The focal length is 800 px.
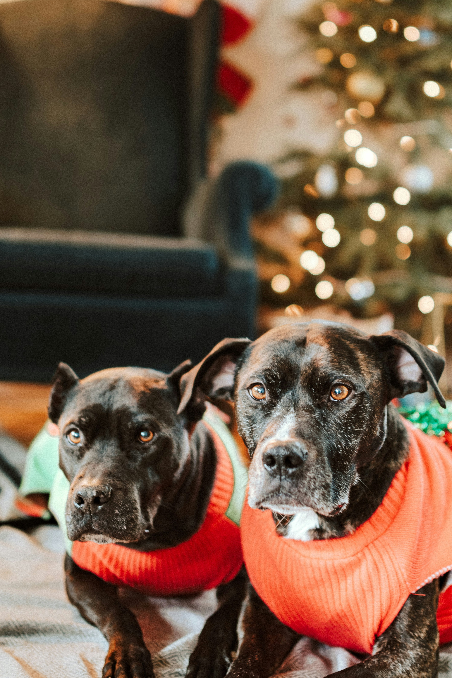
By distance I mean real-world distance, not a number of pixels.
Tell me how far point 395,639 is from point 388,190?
3.22 meters

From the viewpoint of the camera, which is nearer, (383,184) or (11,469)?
(11,469)

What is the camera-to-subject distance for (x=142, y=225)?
363cm

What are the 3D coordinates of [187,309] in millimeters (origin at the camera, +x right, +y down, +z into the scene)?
(-127, -102, 2703)

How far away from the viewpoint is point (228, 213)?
2882 millimetres

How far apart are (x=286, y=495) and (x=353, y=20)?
3.52 meters

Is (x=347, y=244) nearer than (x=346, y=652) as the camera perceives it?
No

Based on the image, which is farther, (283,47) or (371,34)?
(283,47)

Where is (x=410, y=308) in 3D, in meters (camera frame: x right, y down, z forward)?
(0.97, -0.16, 4.17)

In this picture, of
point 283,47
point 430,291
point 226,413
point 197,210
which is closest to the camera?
point 226,413

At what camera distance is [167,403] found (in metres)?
1.52

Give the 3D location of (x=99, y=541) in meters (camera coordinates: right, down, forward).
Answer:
(-0.21, 0.34, 1.41)

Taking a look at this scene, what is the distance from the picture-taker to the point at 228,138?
4.85m

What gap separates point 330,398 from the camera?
126 cm

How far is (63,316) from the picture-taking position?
8.70 ft

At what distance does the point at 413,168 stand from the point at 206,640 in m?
3.05

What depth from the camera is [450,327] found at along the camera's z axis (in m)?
3.50

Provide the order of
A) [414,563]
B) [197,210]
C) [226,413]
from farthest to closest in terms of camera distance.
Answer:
[197,210]
[226,413]
[414,563]

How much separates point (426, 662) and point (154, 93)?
2.99 metres

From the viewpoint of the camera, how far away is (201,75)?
3584 millimetres

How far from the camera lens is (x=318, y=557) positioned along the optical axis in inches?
52.1

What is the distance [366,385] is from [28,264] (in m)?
1.65

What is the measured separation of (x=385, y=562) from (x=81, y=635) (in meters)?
0.60
